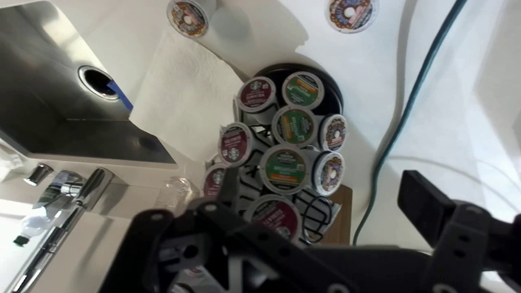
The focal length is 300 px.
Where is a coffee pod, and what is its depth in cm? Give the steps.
Location: (243, 145)
Edges: (220, 135), (259, 160)
Size in the image = √((259 − 220)² + (160 − 135)²) = 46 px
Actual size ≈ 4.8 cm
Depth = focal length × actual size / size in the image = 300 × 4.8 / 46 = 31.3 cm
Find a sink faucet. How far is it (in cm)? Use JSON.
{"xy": [86, 192], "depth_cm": 85.4}
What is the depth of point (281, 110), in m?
0.31
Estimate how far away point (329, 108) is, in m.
0.38
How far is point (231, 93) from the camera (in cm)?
44.2
